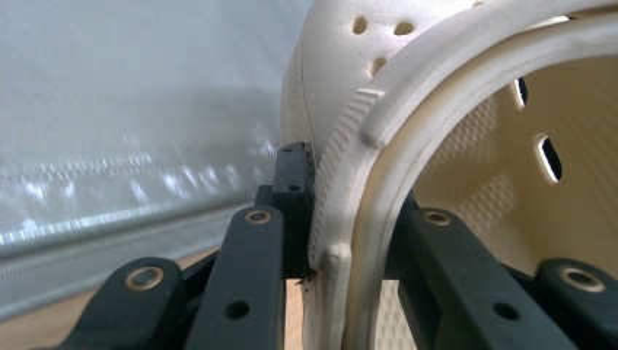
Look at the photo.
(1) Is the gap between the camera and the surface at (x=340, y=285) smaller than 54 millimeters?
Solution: No
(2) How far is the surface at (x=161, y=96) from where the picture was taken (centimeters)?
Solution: 36.5
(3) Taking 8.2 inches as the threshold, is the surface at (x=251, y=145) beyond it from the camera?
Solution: Yes
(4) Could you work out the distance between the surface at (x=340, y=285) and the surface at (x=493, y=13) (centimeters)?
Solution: 6.7
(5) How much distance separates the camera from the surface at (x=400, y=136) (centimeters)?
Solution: 7.1
